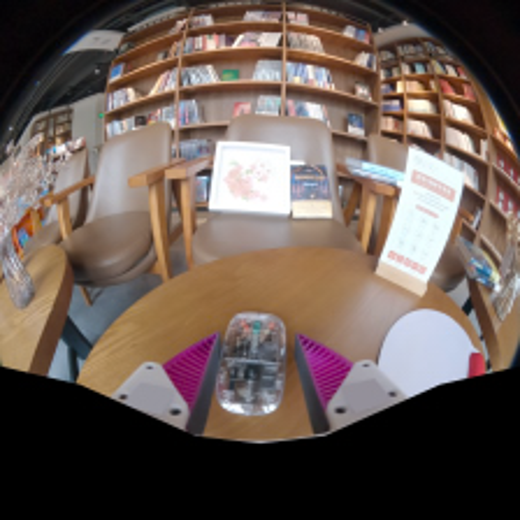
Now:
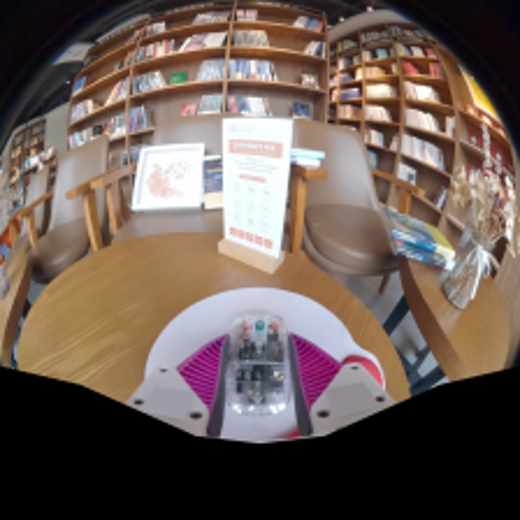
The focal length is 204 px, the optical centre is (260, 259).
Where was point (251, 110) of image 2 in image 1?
[310, 115]
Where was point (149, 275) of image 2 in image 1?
[321, 298]
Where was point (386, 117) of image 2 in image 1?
[428, 133]
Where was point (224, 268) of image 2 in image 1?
[388, 290]
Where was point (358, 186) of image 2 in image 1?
hidden
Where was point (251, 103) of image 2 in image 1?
[310, 109]
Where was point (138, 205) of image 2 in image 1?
[215, 205]
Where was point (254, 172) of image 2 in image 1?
[430, 207]
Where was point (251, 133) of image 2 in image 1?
[433, 172]
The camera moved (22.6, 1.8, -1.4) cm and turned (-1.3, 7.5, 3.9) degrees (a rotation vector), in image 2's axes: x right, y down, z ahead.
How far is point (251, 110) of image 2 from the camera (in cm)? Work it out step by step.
Match in image 1: (310, 115)
Lens distortion: too large to triangulate
Estimated depth ≈ 136.0 cm
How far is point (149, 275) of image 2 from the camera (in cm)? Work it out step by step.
Match in image 1: (321, 298)
Lens distortion: too large to triangulate
Estimated depth ≈ 28.8 cm
